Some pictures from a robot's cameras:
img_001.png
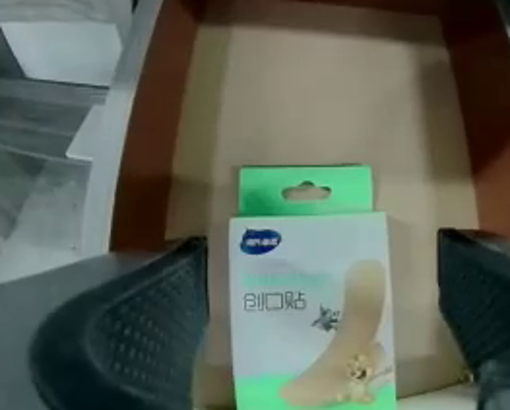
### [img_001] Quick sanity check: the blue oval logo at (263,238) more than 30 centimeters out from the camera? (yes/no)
No

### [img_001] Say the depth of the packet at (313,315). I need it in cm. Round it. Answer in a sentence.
Looking through the camera, the packet at (313,315) is about 13 centimeters away.

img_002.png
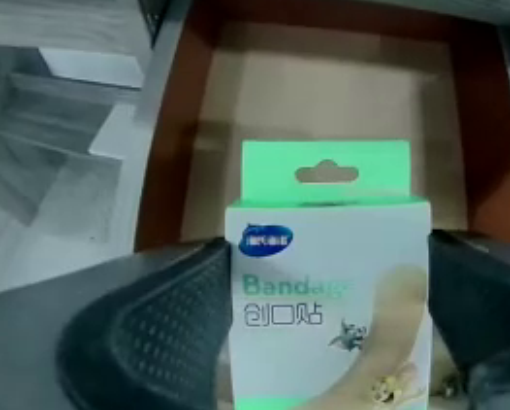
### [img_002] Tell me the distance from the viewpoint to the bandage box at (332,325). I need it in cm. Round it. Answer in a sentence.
Seen from the camera, the bandage box at (332,325) lies at a depth of 11 centimeters.

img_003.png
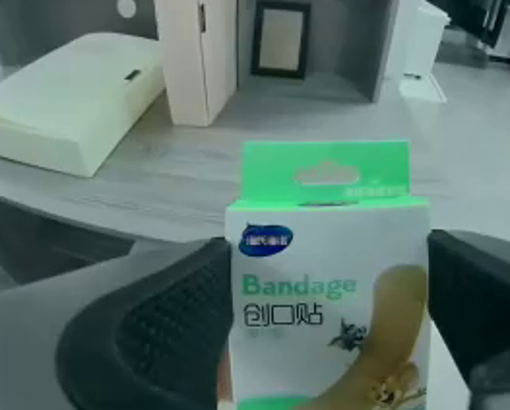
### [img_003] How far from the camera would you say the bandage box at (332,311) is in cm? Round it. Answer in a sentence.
The distance between the lens and the bandage box at (332,311) is 10 centimeters.

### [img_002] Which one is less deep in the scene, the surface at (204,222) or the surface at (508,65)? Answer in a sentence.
In the depth comparison of the surface at (204,222) and the surface at (508,65), the closer one is the surface at (508,65).

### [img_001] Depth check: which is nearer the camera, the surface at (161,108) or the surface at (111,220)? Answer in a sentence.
Comparing the surface at (161,108) and the surface at (111,220), the smaller distance from the camera belongs to the surface at (111,220).

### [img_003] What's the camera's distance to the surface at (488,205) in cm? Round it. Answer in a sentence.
From where the picture was taken, the surface at (488,205) is about 122 centimeters away.

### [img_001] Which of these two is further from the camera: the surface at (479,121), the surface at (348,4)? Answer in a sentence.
Between the surface at (479,121) and the surface at (348,4), the object deeper in the scene is the surface at (348,4).

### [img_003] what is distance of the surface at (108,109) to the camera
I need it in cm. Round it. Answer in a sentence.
Relative to the camera, the surface at (108,109) sits at a depth of 37 centimeters.

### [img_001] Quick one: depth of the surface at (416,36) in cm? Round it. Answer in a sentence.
The surface at (416,36) appears at a camera distance of 15 centimeters.

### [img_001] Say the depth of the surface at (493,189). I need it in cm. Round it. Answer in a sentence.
The surface at (493,189) lies at roughly 13 centimeters from the camera.

